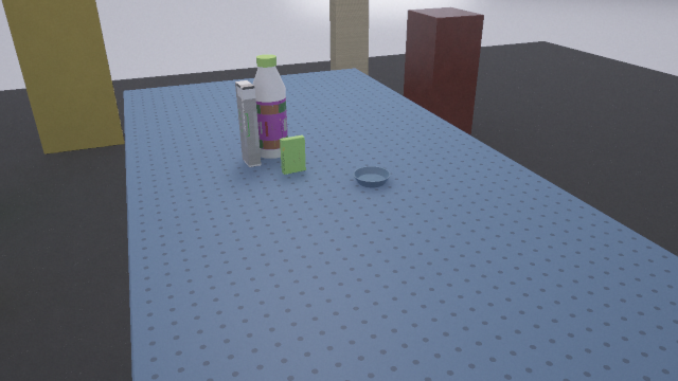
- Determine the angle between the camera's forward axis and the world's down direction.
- 63 degrees
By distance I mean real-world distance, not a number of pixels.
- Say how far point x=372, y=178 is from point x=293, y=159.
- 11.9 cm
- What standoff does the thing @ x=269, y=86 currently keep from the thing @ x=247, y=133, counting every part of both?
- 0.9 cm
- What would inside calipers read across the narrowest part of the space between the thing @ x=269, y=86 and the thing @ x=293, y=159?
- 5.6 cm
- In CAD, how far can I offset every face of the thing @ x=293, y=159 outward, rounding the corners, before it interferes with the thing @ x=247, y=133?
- 4.4 cm
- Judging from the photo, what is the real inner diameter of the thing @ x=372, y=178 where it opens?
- 5.0 cm
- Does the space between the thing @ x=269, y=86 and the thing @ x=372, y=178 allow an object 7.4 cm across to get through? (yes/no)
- yes
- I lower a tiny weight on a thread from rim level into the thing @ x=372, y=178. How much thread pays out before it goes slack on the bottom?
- 0.9 cm
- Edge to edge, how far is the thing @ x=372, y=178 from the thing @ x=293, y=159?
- 7.8 cm
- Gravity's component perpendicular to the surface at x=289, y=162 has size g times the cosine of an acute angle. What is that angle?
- 90 degrees
